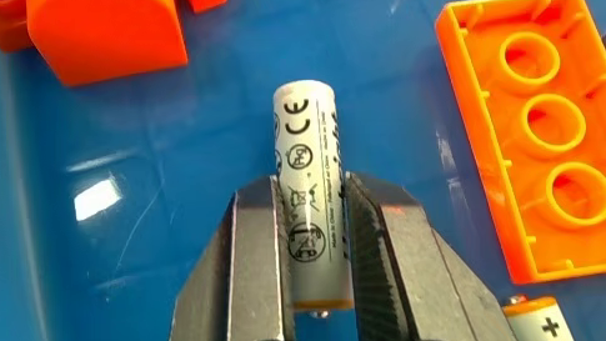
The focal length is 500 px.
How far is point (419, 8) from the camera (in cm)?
13.3
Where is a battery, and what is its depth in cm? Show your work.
Location: (310, 171)
Endpoints: (302, 80), (320, 310)
Size in pixels = sqrt((320 - 302)^2 + (310 - 80)^2) = 231 px
True size: about 4.8 cm
Depth = focal length * true size / size in pixels = 500 * 4.8 / 231 = 10.4 cm
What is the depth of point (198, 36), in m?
0.130
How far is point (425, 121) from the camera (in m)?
0.121
